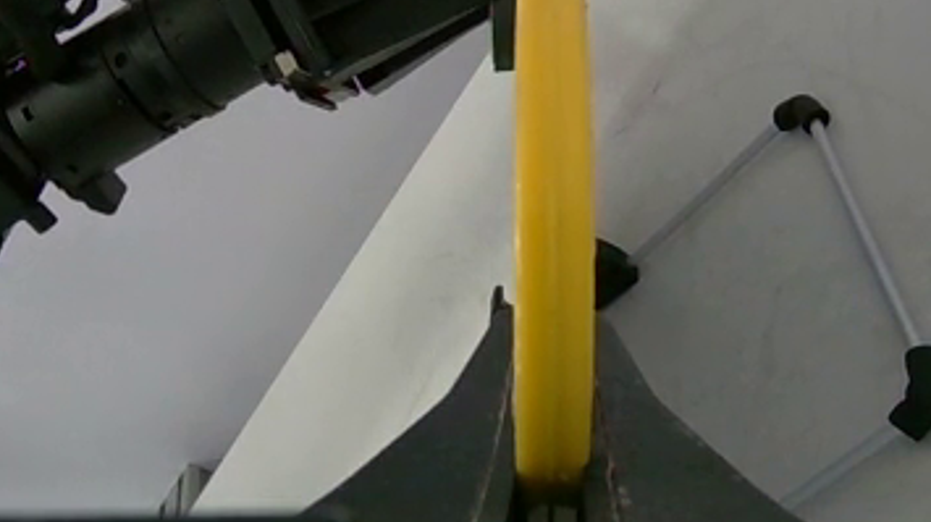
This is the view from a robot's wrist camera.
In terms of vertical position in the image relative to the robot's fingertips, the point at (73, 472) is further down.
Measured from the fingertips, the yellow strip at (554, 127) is 0.06 m away.
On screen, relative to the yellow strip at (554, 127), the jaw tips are lower.
